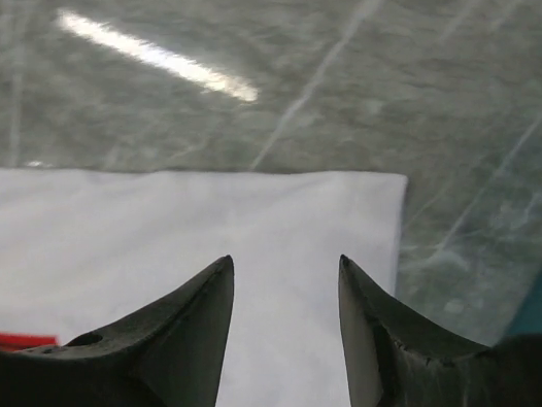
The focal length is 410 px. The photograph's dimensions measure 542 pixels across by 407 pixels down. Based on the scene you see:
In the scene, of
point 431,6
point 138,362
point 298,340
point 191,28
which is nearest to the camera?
point 138,362

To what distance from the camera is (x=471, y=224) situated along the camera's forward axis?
22.6 centimetres

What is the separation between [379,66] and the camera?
0.218 m

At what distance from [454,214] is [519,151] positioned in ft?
0.159

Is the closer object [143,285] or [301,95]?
[301,95]

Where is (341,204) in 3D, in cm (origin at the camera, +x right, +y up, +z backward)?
(4.1, -0.1, -23.5)

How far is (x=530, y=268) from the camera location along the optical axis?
226 millimetres

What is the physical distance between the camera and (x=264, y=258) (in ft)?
0.818

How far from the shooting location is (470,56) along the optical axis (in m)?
0.210

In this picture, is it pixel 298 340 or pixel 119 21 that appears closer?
pixel 119 21

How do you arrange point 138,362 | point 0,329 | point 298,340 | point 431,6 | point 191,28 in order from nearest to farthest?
point 138,362
point 431,6
point 191,28
point 298,340
point 0,329

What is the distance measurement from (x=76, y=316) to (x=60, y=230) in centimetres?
6.1

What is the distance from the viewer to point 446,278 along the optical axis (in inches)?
9.26

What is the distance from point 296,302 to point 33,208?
0.585 feet

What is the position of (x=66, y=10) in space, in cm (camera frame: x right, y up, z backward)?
(-11.6, 11.0, -24.1)

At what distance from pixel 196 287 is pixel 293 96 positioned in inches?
5.79

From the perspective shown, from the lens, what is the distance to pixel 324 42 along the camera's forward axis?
0.724 ft

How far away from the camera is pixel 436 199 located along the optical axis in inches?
8.94

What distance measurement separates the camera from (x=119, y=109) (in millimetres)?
247

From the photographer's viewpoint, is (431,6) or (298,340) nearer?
(431,6)

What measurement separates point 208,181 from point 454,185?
0.470 ft

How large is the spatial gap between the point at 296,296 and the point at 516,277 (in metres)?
0.133

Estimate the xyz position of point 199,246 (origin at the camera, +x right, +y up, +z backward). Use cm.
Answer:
(-4.4, -2.7, -25.5)
